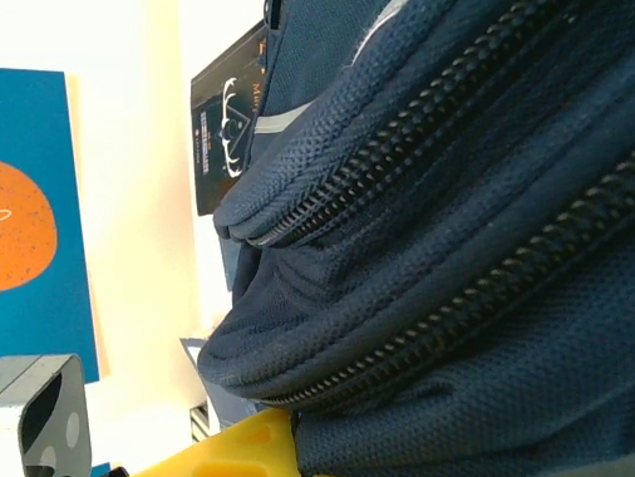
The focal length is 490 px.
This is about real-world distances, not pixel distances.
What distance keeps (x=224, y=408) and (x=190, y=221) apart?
271mm

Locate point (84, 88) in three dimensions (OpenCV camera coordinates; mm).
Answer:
(-296, -191, 623)

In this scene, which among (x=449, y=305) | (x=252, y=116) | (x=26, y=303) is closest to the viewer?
(x=449, y=305)

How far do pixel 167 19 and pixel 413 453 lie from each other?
720 mm

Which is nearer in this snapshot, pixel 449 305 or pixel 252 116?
pixel 449 305

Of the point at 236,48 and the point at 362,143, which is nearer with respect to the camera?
the point at 362,143

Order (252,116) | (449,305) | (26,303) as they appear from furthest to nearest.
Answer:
1. (26,303)
2. (252,116)
3. (449,305)

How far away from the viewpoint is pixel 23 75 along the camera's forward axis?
586 mm

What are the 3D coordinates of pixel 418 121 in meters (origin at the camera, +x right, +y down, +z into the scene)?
(0.013, -0.015, 0.063)

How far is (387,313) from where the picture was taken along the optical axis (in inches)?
2.53

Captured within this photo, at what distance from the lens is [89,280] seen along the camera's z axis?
64.2 centimetres

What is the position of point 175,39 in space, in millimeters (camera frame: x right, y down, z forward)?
(-194, -271, 675)

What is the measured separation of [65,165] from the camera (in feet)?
2.025

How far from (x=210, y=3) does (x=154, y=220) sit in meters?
0.294

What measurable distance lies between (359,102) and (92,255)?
25.72 inches

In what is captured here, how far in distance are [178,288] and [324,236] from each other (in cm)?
66.9

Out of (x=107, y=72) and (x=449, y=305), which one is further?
(x=107, y=72)

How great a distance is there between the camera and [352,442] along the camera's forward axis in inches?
2.60

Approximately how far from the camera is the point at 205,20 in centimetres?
54.1

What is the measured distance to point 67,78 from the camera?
0.612 m

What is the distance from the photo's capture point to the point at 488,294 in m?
0.061

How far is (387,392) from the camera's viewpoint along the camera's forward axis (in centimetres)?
6.7
